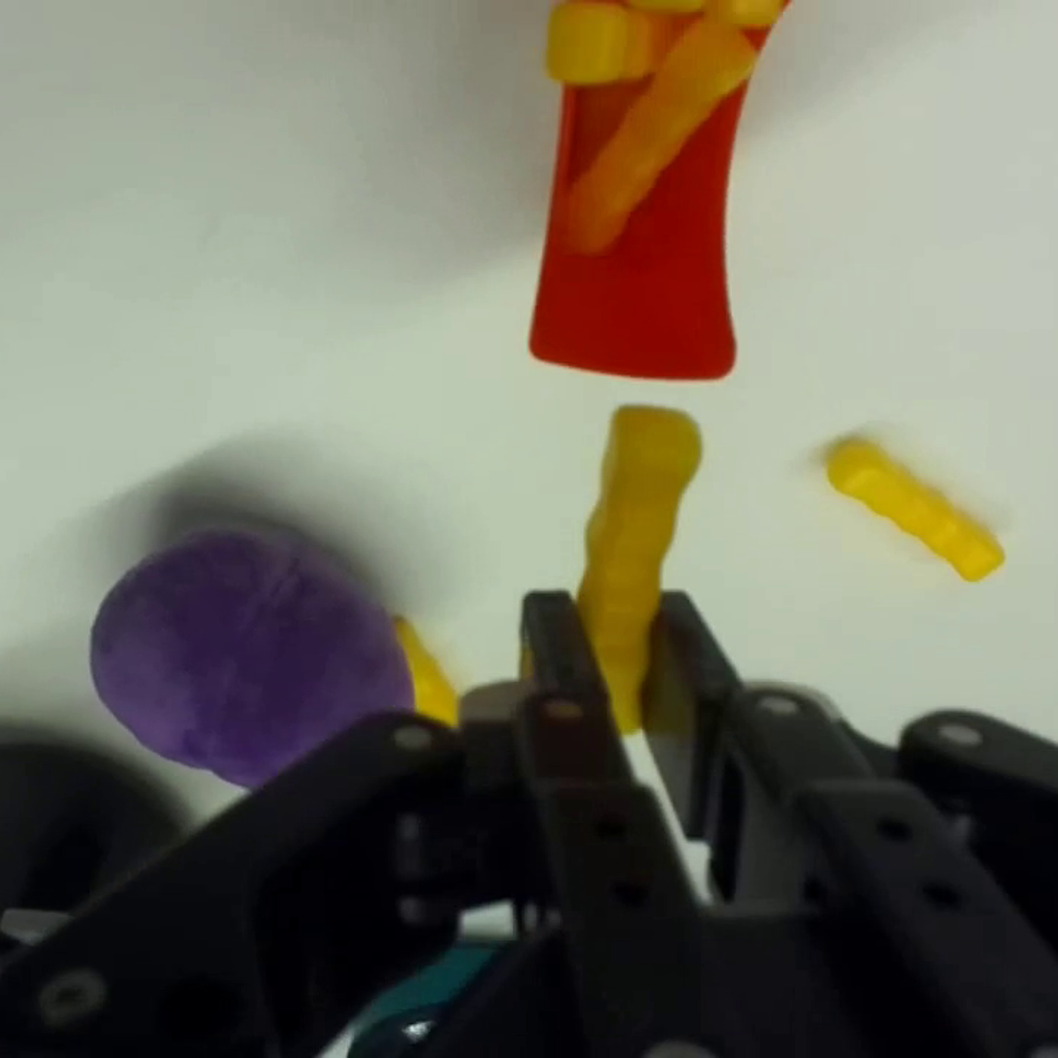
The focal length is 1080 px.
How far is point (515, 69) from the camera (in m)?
0.234
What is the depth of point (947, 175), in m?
0.239
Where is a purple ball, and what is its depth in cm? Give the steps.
Position in the image: (249, 659)
Edges: (115, 714), (362, 591)
Size in pixels = sqrt((362 - 115)^2 + (714 - 591)^2) = 276 px
True size ≈ 7.1 cm
Depth = focal length * true size / size in pixels = 1080 * 7.1 / 276 = 27.8 cm
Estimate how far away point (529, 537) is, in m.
0.304
